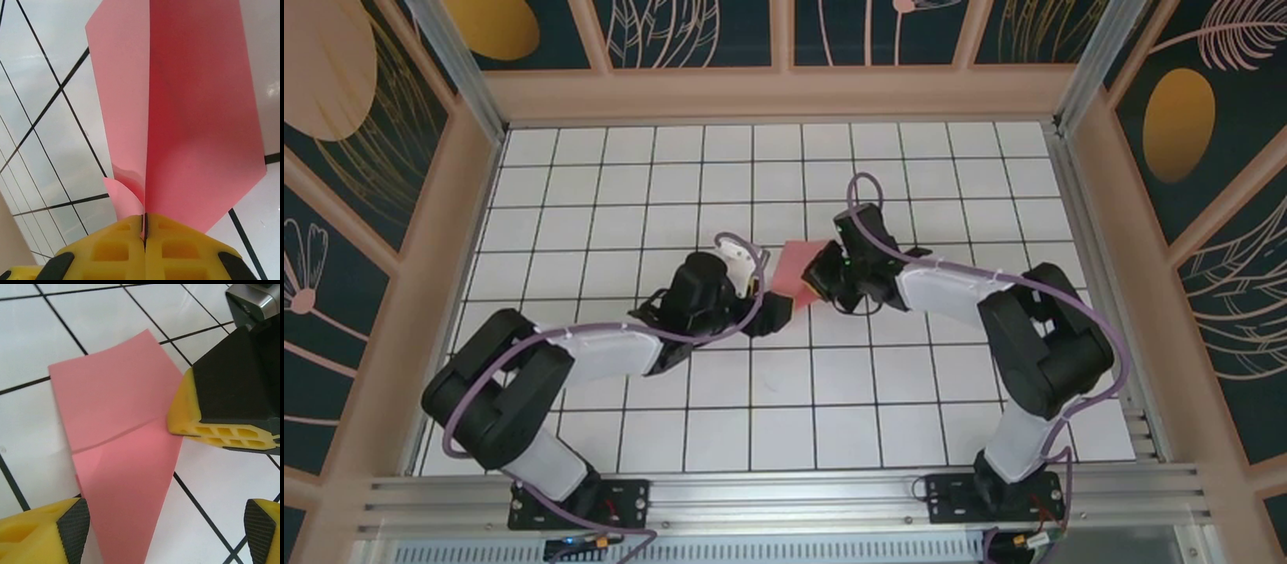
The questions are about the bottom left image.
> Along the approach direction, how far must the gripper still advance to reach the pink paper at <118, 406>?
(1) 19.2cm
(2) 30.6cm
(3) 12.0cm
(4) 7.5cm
(3) 12.0cm
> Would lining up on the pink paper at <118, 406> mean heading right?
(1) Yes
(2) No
(2) No
